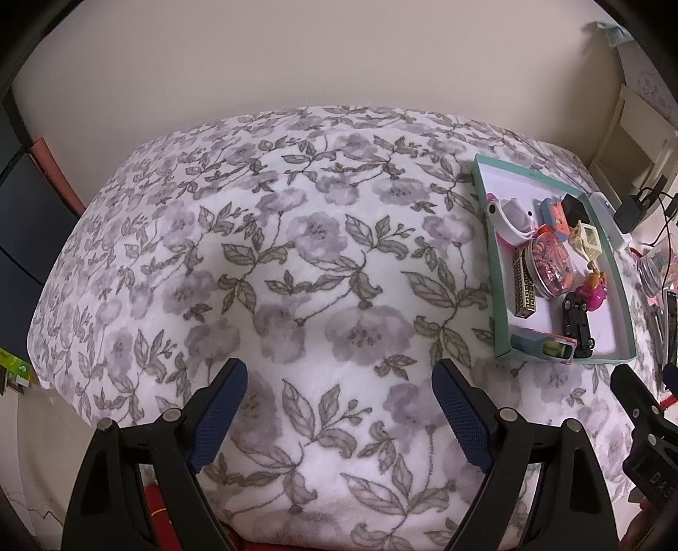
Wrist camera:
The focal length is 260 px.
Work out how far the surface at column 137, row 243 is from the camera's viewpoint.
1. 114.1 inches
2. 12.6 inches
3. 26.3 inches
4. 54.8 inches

2

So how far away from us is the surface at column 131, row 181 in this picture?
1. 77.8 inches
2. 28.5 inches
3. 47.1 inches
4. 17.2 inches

4

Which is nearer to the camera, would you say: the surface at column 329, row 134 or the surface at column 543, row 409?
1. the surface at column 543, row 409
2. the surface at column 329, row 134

1

